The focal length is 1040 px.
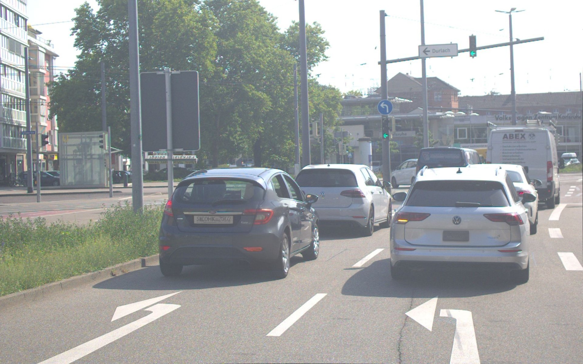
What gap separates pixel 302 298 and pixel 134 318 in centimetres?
218

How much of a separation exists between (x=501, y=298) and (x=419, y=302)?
100 cm

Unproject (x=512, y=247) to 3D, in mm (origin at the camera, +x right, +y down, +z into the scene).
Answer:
(2582, 800, 12050)

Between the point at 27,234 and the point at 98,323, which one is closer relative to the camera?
the point at 98,323

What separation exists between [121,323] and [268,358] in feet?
7.52

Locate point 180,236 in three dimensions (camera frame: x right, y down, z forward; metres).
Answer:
(-1.36, 0.72, 13.00)

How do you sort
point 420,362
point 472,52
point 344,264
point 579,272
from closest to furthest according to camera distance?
point 420,362
point 579,272
point 344,264
point 472,52

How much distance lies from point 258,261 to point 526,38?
1142 inches

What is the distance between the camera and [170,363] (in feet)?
25.9

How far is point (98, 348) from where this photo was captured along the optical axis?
8.60 meters

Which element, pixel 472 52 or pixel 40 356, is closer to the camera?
pixel 40 356

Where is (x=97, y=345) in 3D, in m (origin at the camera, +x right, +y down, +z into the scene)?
(-1.60, 1.38, 8.67)

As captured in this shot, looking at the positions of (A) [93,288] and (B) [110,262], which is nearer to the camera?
(A) [93,288]

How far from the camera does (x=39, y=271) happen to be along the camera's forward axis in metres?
11.8

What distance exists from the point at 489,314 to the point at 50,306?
4.59m

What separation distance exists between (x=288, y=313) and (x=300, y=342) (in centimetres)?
170

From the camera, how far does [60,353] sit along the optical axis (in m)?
8.33

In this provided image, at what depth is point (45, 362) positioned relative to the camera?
26.4 feet

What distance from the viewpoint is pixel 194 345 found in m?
8.71

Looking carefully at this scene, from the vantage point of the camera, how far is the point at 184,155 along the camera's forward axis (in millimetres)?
21161

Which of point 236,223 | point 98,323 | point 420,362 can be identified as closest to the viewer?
point 420,362

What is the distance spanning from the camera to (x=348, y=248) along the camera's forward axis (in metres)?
18.0

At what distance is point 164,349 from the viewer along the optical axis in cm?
855
